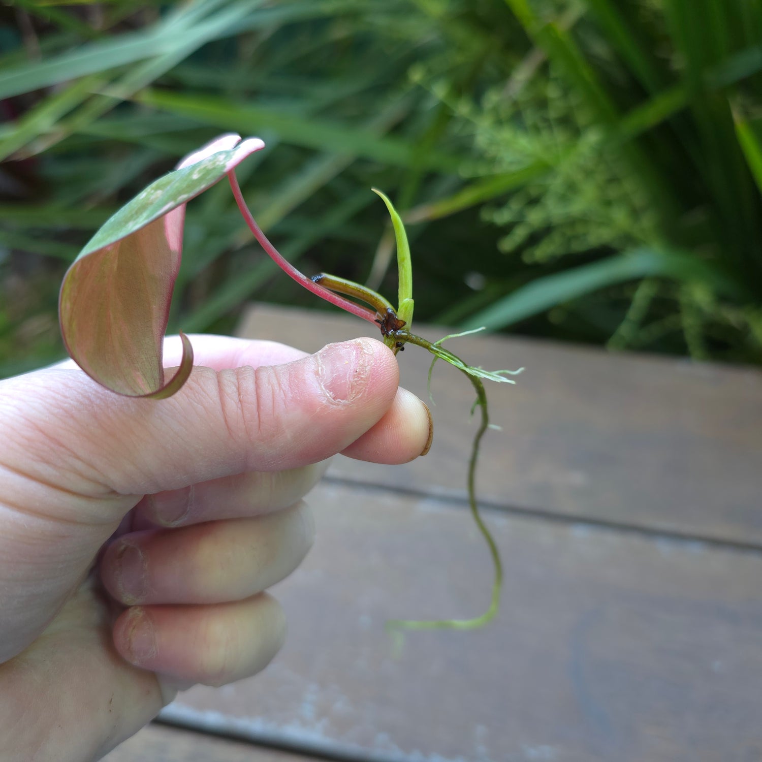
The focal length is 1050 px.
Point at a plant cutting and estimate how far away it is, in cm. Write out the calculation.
Position in the image: (146, 283)
Endpoints: (93, 237), (481, 435)
Span in the image = sqrt((481 - 93)^2 + (435 - 237)^2) = 436 px
True span ≈ 8.9 cm
Distance from the camera = focal length * true span / span in the image = 1050 * 8.9 / 436 = 21.4 cm
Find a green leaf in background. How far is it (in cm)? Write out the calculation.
Position in the image: (593, 283)
Endpoints: (465, 324), (709, 264)
Span in the image = sqrt((709 - 465)^2 + (324 - 264)^2) = 251 px
True span ≈ 11.0 cm
Distance from the camera = focal length * true span / span in the image = 1050 * 11.0 / 251 = 46.0 cm
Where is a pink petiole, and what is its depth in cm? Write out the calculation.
Position in the image: (289, 266)
Endpoints: (228, 179), (376, 322)
Span in the image = sqrt((376 - 228)^2 + (322 - 179)^2) = 206 px
True span ≈ 4.7 cm
Distance from the camera = focal length * true span / span in the image = 1050 * 4.7 / 206 = 24.0 cm
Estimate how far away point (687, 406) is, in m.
0.43
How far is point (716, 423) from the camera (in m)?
0.42
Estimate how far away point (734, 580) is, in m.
0.37
